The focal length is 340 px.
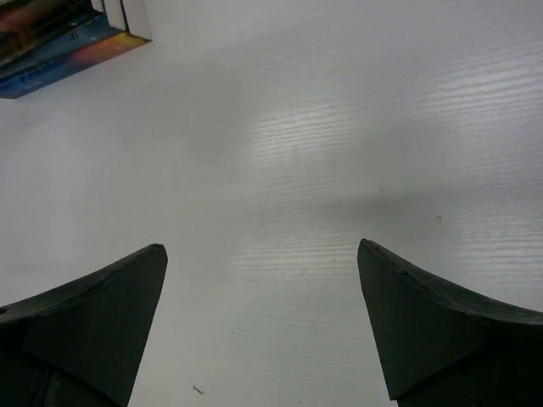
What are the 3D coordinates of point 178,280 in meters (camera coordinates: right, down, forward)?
(-0.092, 0.072, 0.325)

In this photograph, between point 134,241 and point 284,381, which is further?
point 134,241

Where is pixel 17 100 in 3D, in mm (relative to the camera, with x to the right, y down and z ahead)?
(-284, -117, 367)

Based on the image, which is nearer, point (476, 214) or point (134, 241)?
point (476, 214)

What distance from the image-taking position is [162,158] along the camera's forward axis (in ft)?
0.990

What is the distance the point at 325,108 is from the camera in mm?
234

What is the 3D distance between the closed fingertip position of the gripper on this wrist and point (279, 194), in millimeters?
117

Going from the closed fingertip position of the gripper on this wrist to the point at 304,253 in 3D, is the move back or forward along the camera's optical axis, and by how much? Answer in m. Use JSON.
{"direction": "forward", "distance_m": 0.115}

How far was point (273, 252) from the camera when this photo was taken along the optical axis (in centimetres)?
27.5

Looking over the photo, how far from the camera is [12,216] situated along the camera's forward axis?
0.419m

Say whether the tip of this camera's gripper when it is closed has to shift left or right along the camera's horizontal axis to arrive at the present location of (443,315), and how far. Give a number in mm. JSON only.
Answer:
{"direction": "right", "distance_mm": 44}

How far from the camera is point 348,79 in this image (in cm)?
22.4

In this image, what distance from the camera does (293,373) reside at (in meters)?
0.293

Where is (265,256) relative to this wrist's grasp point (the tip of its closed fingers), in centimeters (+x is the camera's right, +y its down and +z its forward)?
(-0.1, 2.3, 13.0)

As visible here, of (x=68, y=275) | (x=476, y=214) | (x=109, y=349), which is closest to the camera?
(x=109, y=349)

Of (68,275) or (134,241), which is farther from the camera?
(68,275)

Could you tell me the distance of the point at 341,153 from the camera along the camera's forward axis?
0.773ft

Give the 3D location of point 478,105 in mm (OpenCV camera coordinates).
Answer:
(122, -60, 197)

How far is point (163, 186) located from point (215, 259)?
8.3 cm

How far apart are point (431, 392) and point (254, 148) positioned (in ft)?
0.687

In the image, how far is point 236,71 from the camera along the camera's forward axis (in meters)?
0.255

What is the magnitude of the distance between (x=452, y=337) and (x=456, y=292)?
0.019 metres

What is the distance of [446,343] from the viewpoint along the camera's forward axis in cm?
7.4

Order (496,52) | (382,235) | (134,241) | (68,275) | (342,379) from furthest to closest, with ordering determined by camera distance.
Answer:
(68,275) → (134,241) → (342,379) → (382,235) → (496,52)

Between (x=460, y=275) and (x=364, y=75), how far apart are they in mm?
147

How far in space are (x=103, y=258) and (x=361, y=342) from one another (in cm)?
28.0

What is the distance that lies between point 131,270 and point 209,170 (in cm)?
17.8
